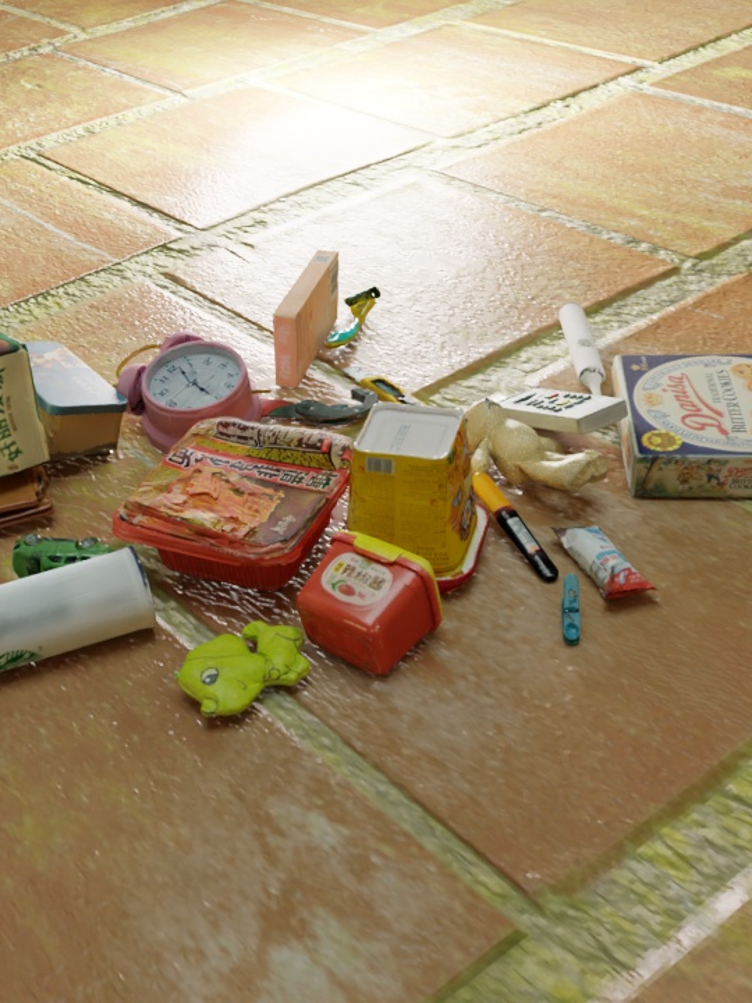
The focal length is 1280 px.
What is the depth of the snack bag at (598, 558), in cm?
101.1
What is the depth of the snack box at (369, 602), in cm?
95.7
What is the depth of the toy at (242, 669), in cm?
94.5
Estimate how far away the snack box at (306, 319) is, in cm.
133.7
